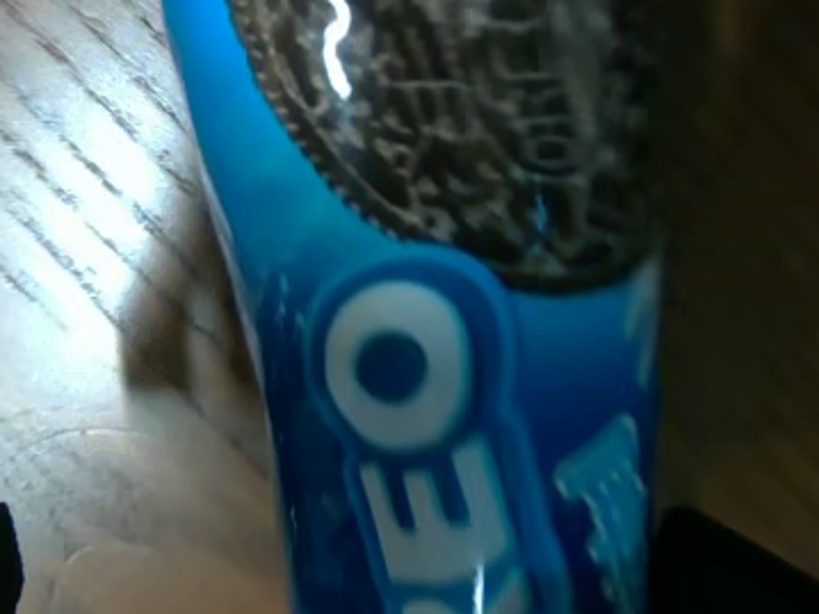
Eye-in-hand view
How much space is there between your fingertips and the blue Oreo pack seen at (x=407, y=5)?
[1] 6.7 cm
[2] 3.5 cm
[1] 6.7 cm
